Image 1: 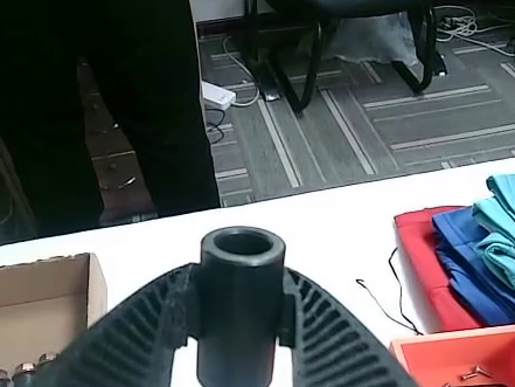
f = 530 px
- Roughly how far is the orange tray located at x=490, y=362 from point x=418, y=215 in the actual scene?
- 15.3 cm
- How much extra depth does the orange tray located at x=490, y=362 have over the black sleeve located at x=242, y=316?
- 26.3 cm
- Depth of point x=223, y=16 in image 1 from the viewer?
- 199.0 cm
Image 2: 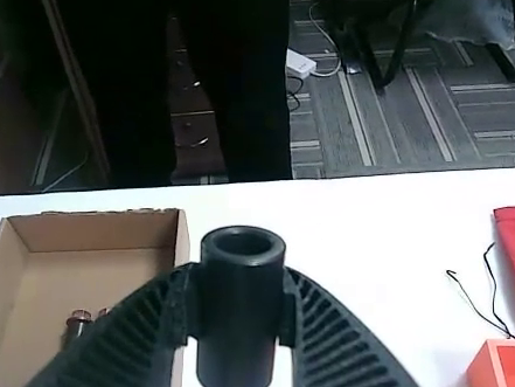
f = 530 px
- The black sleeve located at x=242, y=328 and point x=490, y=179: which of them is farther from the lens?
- Point x=490, y=179
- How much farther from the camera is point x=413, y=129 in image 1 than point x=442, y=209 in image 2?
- 113.1 cm
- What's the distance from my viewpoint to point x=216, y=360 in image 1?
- 14.1 cm
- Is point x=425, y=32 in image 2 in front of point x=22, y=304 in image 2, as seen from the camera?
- No
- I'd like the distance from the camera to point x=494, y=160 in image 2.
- 142.3 cm
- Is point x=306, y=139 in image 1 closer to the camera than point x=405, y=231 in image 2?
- No
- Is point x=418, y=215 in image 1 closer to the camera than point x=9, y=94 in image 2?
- Yes
